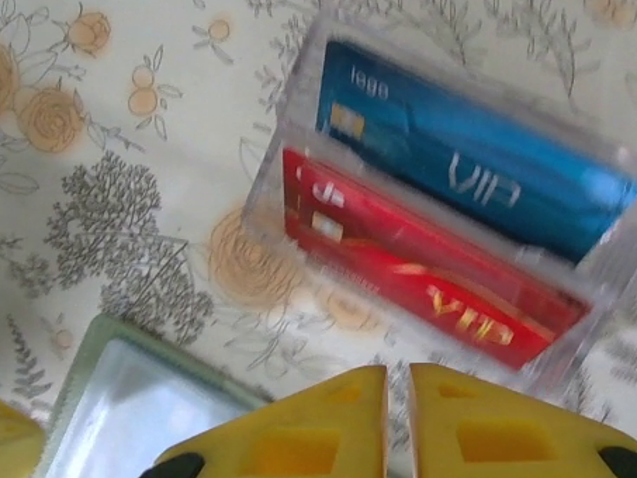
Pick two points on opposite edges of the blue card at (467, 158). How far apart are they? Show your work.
True span: about 8.7 cm
Edges: (321, 89), (611, 226)
Span in pixels = sqrt((611 - 321)^2 + (226 - 89)^2) = 321 px
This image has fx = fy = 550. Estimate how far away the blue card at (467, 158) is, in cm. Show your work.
Depth = focal length * true span / span in pixels = 550 * 8.7 / 321 = 14.9 cm
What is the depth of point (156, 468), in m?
0.061
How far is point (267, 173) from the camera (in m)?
0.205
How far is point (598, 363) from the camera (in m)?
0.187
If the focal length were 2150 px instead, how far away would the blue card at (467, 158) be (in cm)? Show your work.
Depth = focal length * true span / span in pixels = 2150 * 8.7 / 321 = 58.3 cm
